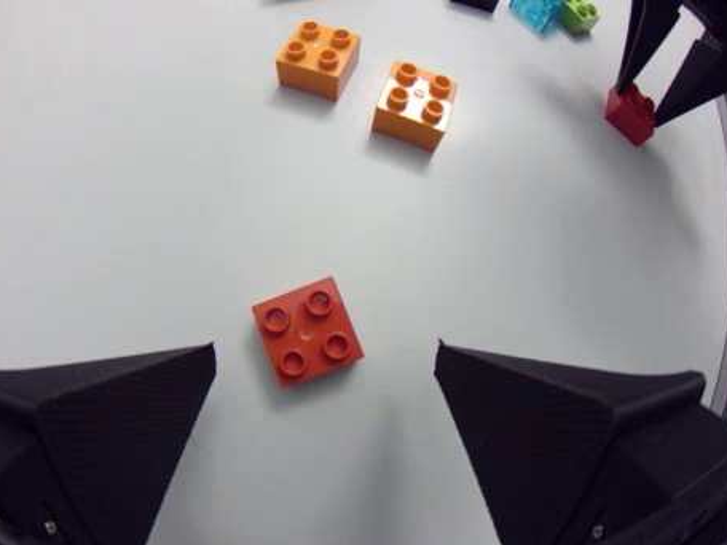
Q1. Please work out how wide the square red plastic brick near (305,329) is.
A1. Something like 0.031 m.

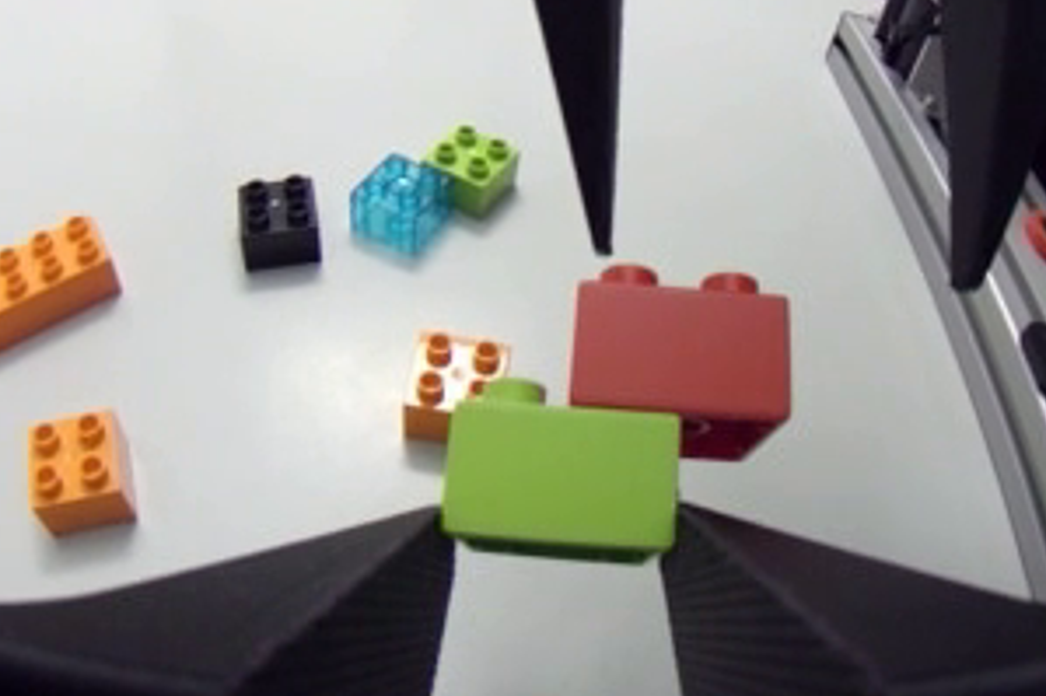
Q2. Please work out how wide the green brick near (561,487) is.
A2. Something like 0.020 m.

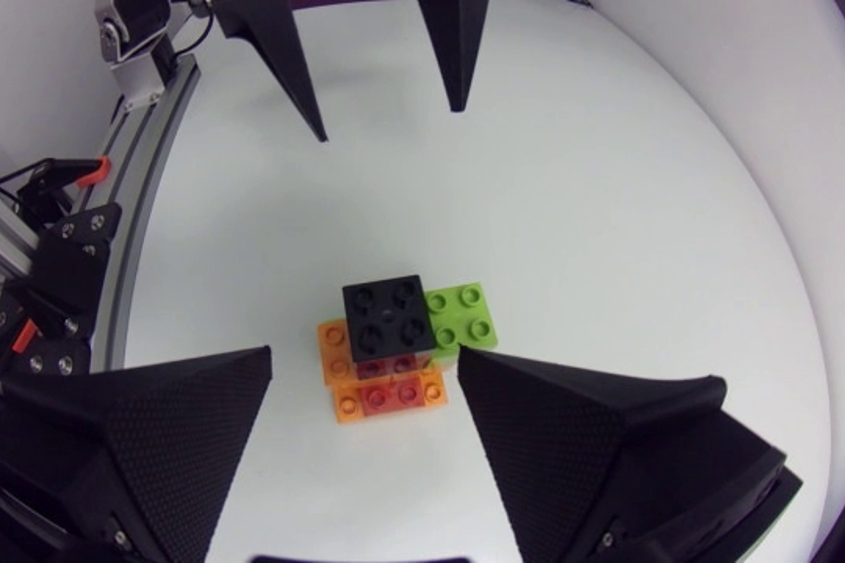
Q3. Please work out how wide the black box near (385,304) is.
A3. Something like 0.032 m.

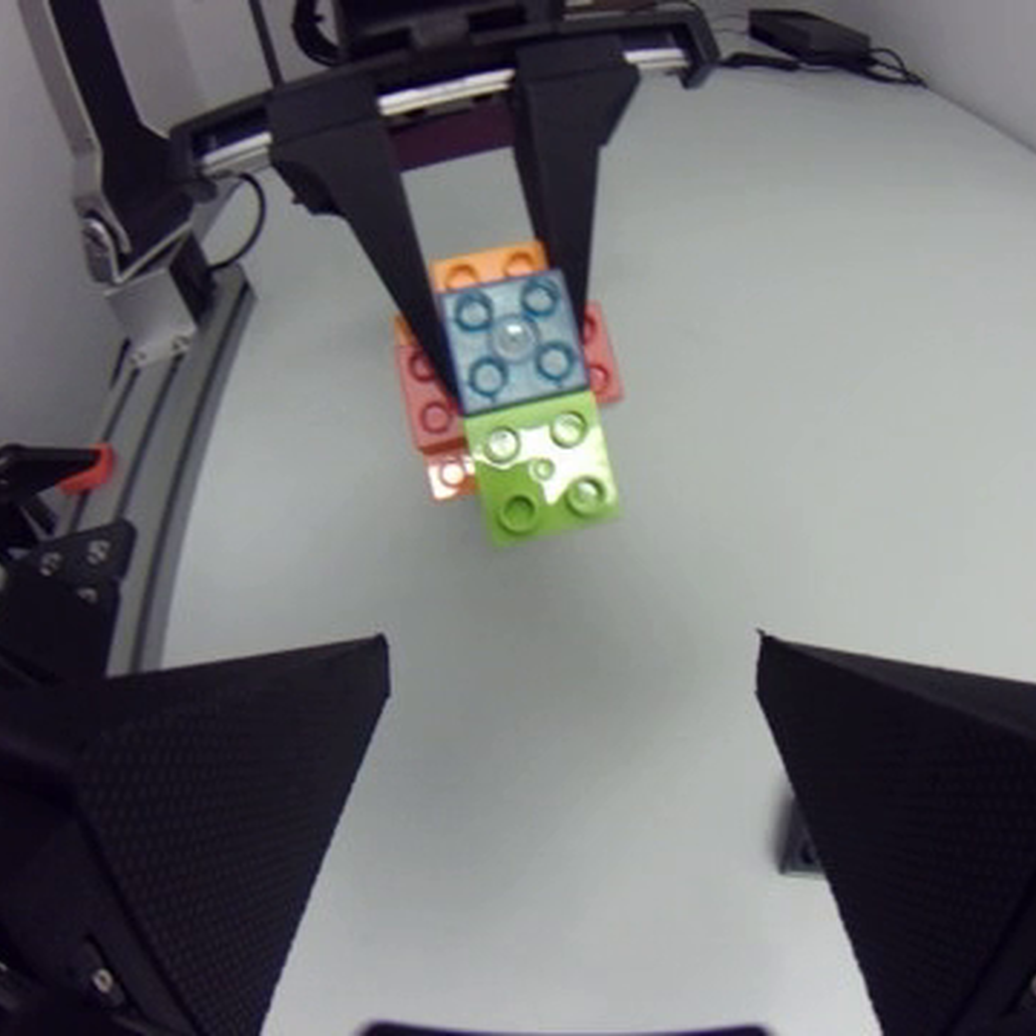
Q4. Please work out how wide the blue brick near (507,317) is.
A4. Something like 0.030 m.

